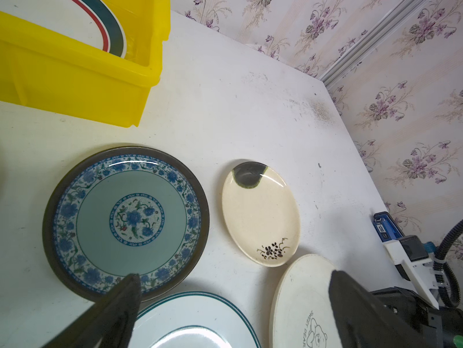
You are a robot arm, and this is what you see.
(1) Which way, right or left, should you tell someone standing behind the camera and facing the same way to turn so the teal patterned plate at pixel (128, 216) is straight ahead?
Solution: Left.
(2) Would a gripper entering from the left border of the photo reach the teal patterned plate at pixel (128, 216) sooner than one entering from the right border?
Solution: Yes.
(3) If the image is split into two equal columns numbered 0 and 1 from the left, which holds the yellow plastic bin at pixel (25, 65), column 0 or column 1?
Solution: Column 0.
